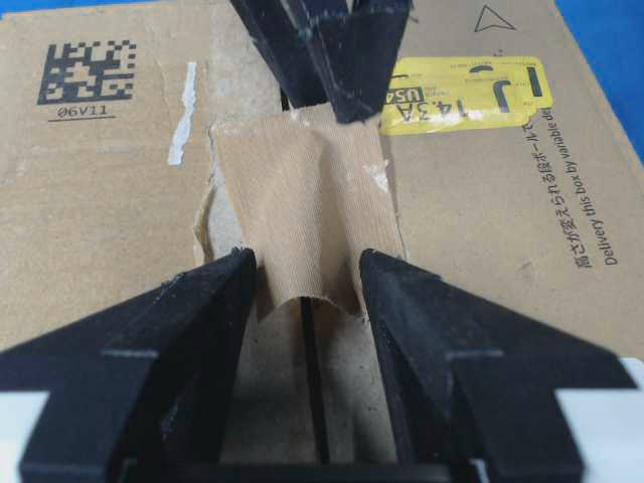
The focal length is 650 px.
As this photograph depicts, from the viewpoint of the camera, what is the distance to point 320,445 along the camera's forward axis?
0.504 ft

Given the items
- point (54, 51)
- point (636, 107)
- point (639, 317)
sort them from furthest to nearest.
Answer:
point (636, 107) → point (54, 51) → point (639, 317)

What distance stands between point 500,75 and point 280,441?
5.50 inches

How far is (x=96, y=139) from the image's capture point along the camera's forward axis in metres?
0.206

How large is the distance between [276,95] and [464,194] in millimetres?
69

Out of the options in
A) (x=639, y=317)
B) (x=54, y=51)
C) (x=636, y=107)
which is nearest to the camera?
(x=639, y=317)

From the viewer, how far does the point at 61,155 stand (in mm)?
204

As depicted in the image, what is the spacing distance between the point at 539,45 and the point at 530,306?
10.6cm

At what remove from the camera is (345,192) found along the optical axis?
0.602ft

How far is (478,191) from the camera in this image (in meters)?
0.190

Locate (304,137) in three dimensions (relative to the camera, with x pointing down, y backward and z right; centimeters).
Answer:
(-3.1, -18.2, -0.4)

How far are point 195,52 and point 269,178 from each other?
0.229ft

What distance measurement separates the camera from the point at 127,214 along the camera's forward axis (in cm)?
19.0

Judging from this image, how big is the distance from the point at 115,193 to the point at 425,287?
0.364 feet

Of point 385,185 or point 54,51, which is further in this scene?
point 54,51

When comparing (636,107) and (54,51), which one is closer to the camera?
(54,51)

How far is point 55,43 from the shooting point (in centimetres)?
23.2

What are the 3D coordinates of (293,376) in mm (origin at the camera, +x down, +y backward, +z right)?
(31, -162, -6)

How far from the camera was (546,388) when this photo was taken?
0.077 metres

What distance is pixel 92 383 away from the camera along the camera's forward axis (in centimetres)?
7.7

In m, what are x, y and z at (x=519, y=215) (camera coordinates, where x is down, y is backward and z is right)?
(-0.010, -0.187, 0.058)

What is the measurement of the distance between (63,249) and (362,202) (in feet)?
0.280

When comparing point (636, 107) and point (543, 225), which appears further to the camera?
point (636, 107)
